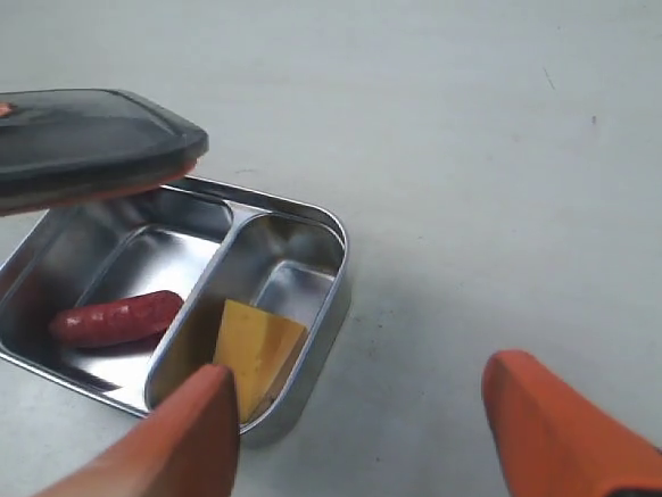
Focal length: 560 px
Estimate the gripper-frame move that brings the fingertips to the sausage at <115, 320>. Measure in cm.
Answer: You'd move 15.9 centimeters to the left, 9.7 centimeters down and 22.7 centimeters forward.
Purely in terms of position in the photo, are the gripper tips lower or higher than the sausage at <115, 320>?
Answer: The gripper tips are lower in the photo.
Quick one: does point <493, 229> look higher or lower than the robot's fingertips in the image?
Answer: In the image, point <493, 229> appears higher than the robot's fingertips.
